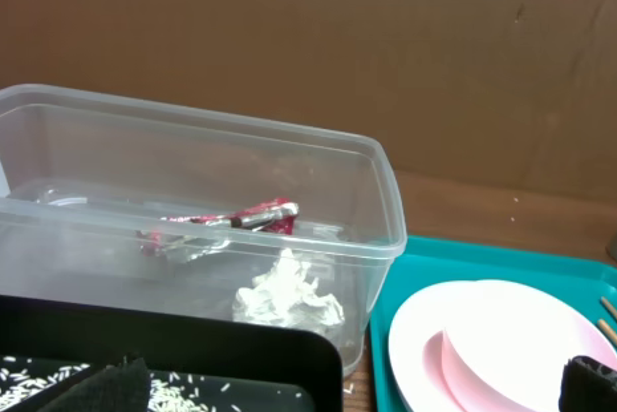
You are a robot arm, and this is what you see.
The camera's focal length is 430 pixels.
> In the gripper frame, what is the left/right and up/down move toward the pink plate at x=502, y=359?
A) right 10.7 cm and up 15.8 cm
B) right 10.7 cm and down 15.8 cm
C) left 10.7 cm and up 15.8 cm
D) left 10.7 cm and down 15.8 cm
B
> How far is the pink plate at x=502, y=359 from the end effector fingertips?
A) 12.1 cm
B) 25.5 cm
B
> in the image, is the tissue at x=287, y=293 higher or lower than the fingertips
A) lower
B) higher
B
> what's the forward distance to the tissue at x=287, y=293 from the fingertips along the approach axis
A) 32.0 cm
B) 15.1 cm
B
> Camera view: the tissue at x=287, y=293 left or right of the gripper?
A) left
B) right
A
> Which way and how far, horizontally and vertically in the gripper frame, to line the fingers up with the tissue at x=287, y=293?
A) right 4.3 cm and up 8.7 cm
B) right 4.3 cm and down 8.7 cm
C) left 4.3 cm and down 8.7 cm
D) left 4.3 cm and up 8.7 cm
C
